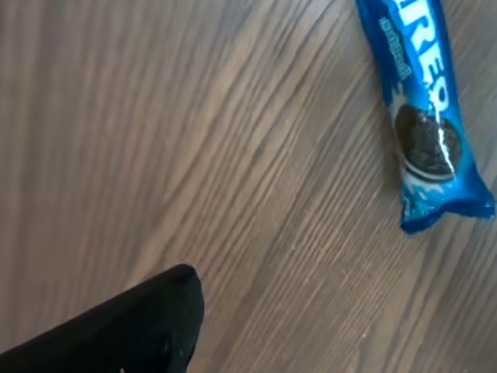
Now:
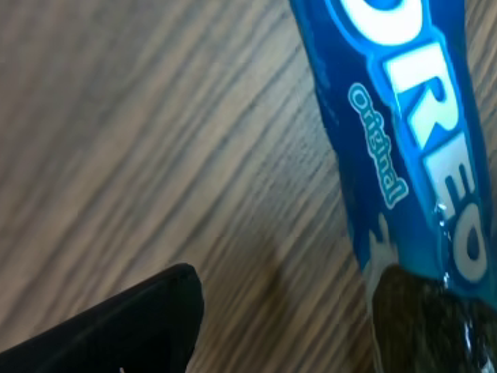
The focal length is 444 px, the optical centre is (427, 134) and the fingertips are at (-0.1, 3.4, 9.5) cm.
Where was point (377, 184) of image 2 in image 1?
[396, 67]
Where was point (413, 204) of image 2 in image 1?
[413, 78]
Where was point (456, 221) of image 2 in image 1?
[433, 84]
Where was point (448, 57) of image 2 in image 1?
[430, 4]
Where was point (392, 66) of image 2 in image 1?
[402, 12]
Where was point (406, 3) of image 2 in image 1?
out of view
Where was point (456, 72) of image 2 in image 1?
[435, 12]
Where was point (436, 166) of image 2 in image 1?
[424, 60]
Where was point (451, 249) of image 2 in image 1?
[431, 97]
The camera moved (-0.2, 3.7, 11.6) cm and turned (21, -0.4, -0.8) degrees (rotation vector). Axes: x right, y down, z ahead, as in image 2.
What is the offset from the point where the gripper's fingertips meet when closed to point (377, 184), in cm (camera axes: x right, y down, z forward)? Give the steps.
Same point in image 1: (396, 67)
Lens distortion: small
Corrected for the turn = (396, 67) rotated by (-21, 0.4, 0.8) degrees = (399, 231)
Parallax in y = 231 − 184 = 47 px
Pixels from centre = 231 − 134 = 97 px
Depth = (focal length × move down − pixels from centre × move ahead) ÷ parallax = (444 × 3.7 − 97 × 11.6) ÷ 47 = (1642.8 − 1125.2) ÷ 47 = 517.6 ÷ 47 = 11.0 cm
Right of the camera = (x − centre x) × depth ÷ focal length = (377 − 427) × 11.0 ÷ 444 = -1.2 cm
Down from the camera = (y − centre y) × depth ÷ focal length = (184 − 134) × 11.0 ÷ 444 = 1.2 cm
From the fingertips = (right, down, depth) − fingertips = (-1.2, 1.2, 11.0) − (-0.1, 3.4, 9.5) = (-1.1, -2.2, 1.5) cm
If I closed now, would that point be between the fingertips? no
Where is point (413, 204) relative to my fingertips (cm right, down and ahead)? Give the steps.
Same point in image 1: (413, 78)
Lens distortion: small
Corrected for the turn = (413, 78) rotated by (-21, 0.4, 0.8) degrees = (416, 243)
Parallax in y = 243 − 204 = 39 px
Pixels from centre = 243 − 134 = 109 px
Depth = (focal length × move down − pixels from centre × move ahead) ÷ parallax = (444 × 3.7 − 109 × 11.6) ÷ 39 = (1642.8 − 1264.4) ÷ 39 = 378.4 ÷ 39 = 9.7 cm
Right of the camera = (x − centre x) × depth ÷ focal length = (413 − 427) × 9.7 ÷ 444 = -0.3 cm
Down from the camera = (y − centre y) × depth ÷ focal length = (204 − 134) × 9.7 ÷ 444 = 1.5 cm
From the fingertips = (right, down, depth) − fingertips = (-0.3, 1.5, 9.7) − (-0.1, 3.4, 9.5) = (-0.2, -1.9, 0.2) cm
If I closed now, would that point be between the fingertips? maybe
